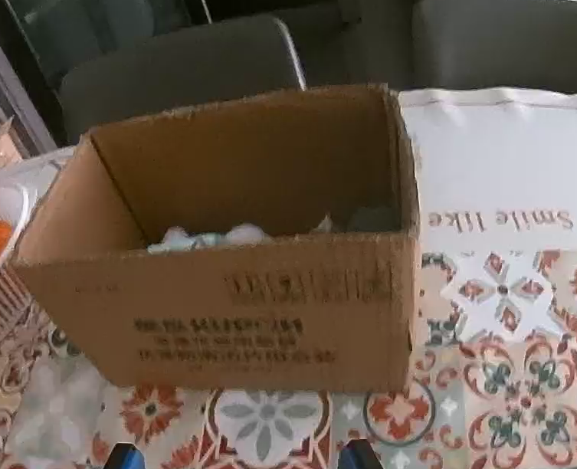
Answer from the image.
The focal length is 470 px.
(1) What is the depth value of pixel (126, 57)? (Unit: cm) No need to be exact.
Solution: roughly 64 centimeters
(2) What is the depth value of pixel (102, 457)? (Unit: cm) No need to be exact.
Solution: roughly 31 centimeters
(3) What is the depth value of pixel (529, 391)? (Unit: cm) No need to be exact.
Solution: roughly 29 centimeters
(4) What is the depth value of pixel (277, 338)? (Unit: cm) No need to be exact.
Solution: roughly 27 centimeters
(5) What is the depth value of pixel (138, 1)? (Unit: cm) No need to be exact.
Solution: roughly 139 centimeters
